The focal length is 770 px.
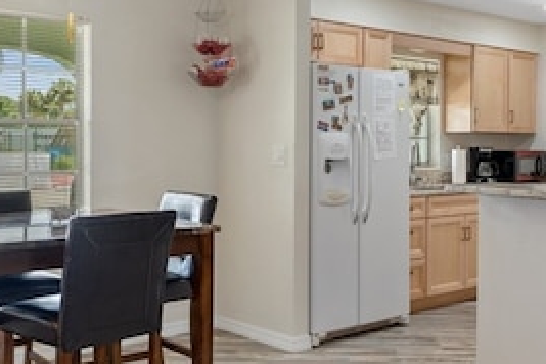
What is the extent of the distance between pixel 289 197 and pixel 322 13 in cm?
144

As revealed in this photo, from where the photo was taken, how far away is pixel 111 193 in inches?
184

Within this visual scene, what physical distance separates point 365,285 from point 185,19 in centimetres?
206

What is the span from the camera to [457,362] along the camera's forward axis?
4.29 meters

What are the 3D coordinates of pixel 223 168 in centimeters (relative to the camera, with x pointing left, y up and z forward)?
(31, 9, 506)

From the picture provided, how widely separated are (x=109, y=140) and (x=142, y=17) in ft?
2.57

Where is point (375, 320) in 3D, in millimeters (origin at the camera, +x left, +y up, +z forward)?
(-673, -898, 4992)

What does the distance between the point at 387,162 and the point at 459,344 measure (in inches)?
48.8

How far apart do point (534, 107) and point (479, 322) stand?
3931 millimetres

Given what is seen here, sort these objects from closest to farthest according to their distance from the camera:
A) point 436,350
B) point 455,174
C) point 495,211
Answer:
point 495,211
point 436,350
point 455,174

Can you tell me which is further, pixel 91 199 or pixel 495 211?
pixel 91 199

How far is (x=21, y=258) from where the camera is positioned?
9.02 feet

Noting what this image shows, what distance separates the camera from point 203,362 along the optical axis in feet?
10.7

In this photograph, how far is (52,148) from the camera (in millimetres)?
4553

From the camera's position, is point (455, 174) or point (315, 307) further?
point (455, 174)

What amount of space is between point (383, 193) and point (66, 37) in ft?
7.15

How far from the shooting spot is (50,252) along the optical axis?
2.78 m

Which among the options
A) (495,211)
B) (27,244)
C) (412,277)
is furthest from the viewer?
(412,277)

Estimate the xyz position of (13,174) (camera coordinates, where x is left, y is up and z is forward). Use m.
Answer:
(1.45, 0.04, 4.45)

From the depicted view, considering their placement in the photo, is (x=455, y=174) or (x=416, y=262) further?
(x=455, y=174)

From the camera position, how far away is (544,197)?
3.15 m

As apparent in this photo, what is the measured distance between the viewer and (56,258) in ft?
9.21

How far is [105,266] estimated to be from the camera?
2722 mm
